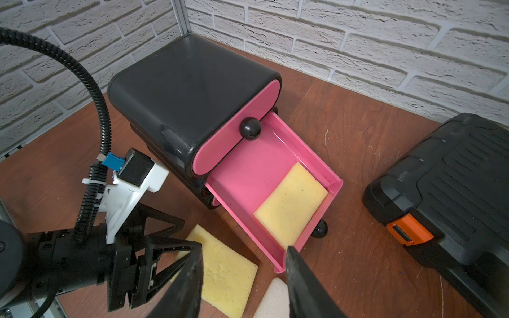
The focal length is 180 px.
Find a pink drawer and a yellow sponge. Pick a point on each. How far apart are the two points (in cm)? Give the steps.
Pink drawer: at (253, 170), depth ~ 31.2 cm
Yellow sponge: at (293, 201), depth ~ 28.8 cm
Difference in the image plane ~ 7.8 cm
Depth difference = 31.2 - 28.8 = 2.4 cm
Straight-line distance = sqrt(difference in the image plane**2 + depth difference**2) = sqrt(7.8**2 + 2.4**2) = 8.2 cm
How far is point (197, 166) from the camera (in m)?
0.228
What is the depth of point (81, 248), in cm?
18.0
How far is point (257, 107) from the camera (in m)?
0.271
